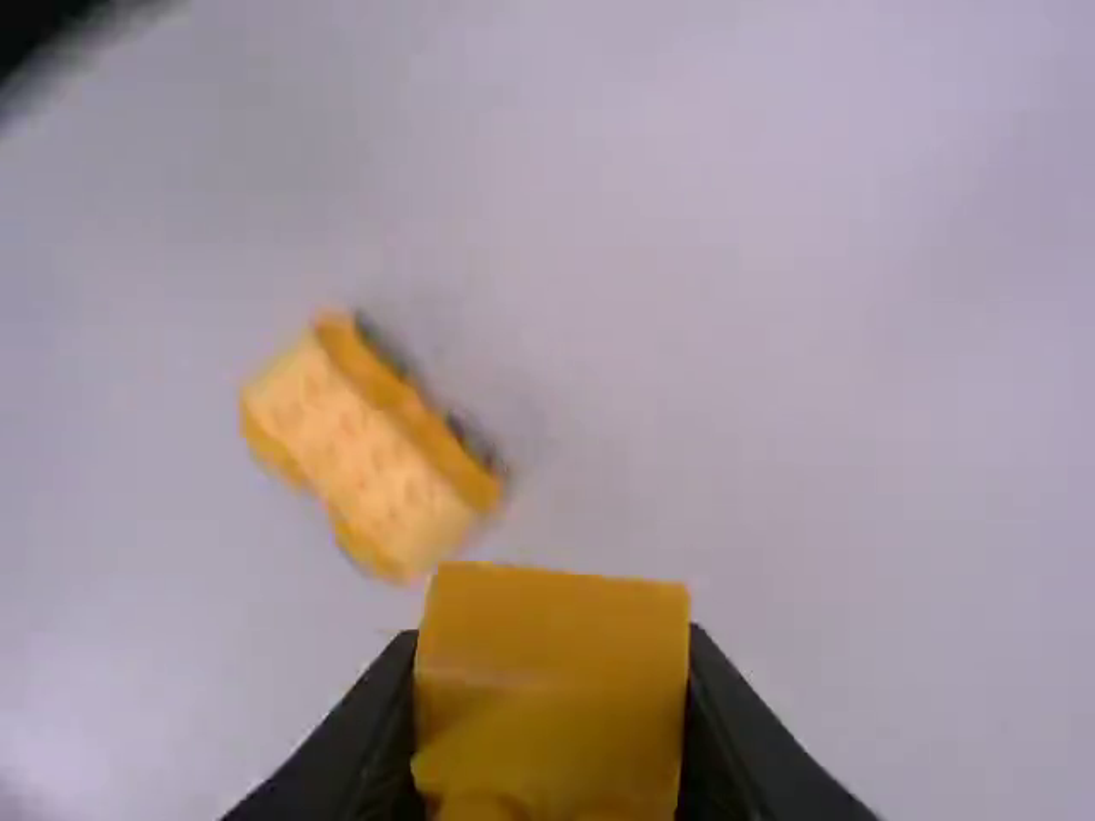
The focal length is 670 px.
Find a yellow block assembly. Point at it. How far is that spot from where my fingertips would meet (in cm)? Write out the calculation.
Where the fingertips would meet: at (554, 664), depth ≈ 9.5 cm
Yellow block assembly: at (553, 674), depth ≈ 7.5 cm
Ahead = object depth - fingertip depth = 7.5 - 9.5 = -2.0 cm
Right of the fingertips ≈ 0.0 cm
Down from the fingertips ≈ -0.6 cm
Straight-line distance = sqrt(ahead^2 + right^2 + down^2) = sqrt((-2.0)^2 + 0.0^2 + (-0.6)^2) = 2.1 cm
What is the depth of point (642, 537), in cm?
26.5
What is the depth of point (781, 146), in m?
0.262
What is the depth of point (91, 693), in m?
0.269
